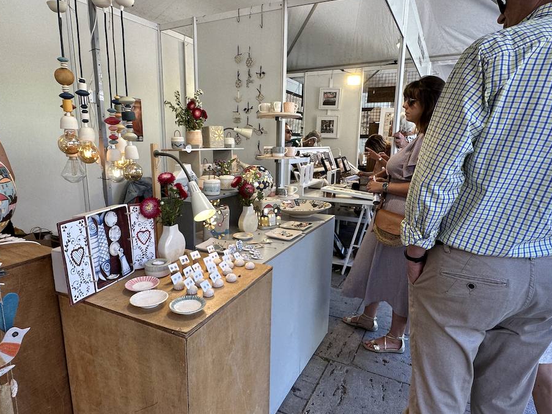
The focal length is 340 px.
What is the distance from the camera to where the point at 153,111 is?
3805mm

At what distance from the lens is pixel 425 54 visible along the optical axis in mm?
5911

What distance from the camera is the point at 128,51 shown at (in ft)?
11.0

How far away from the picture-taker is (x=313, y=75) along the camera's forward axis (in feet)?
22.0

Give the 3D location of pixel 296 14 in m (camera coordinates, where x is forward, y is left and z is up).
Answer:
(4.93, -0.28, 2.73)

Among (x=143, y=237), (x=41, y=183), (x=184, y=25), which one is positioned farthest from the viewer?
(x=184, y=25)

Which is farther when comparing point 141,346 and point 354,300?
point 354,300

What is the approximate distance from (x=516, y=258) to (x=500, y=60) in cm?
52

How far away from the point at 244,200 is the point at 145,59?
8.47 ft

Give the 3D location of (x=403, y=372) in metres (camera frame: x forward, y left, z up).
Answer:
(2.10, -0.77, -1.01)

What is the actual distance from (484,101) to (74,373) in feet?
4.78

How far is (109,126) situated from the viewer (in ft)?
4.20

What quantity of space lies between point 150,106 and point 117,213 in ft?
9.97

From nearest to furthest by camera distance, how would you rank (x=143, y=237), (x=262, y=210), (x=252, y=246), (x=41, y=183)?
(x=143, y=237) < (x=252, y=246) < (x=262, y=210) < (x=41, y=183)

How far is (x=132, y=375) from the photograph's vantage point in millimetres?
987

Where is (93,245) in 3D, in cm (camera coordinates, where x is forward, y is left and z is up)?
(100, 54, -11)

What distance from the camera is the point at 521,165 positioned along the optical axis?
2.99ft

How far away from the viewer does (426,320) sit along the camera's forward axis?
1.06m

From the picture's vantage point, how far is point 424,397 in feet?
3.48

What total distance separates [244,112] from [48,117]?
1.84 m

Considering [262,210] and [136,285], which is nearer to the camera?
[136,285]

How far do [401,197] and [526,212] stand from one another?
88 centimetres

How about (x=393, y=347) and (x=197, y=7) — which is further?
(x=197, y=7)
